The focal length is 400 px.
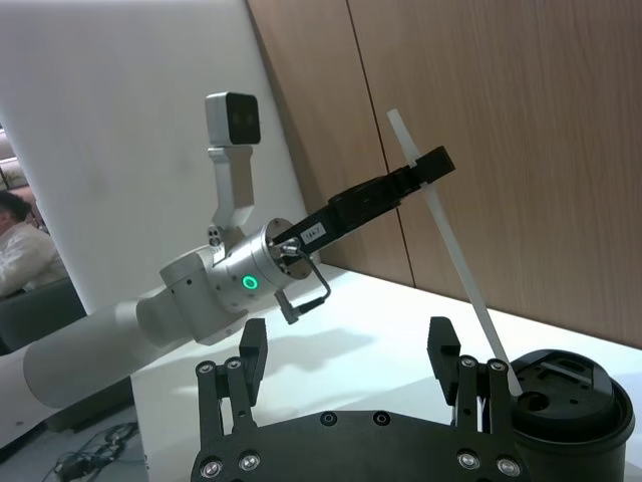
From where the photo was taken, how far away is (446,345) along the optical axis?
0.516ft

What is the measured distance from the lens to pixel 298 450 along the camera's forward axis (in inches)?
4.20

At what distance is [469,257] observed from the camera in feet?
1.973

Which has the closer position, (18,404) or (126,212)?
(18,404)

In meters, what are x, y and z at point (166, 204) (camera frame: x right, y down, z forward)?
(-0.332, -0.078, 0.831)

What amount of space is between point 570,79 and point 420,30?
8.44 inches

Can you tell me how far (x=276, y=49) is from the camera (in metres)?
0.855

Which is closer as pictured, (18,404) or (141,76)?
(18,404)

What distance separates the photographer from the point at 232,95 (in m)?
0.309

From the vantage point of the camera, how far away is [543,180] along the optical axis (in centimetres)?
45.6

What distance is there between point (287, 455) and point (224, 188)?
25.9 cm

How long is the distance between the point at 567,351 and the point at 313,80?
66.3 cm

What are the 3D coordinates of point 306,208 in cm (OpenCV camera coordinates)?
(-4.2, -8.4, 101.7)

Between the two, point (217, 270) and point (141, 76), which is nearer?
point (217, 270)

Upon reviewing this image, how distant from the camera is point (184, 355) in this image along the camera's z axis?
71.8cm

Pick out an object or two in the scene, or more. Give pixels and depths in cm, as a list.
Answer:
- bare white wall (120,100): 76.7 cm

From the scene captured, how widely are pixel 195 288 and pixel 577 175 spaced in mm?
413

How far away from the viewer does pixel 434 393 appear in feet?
1.504
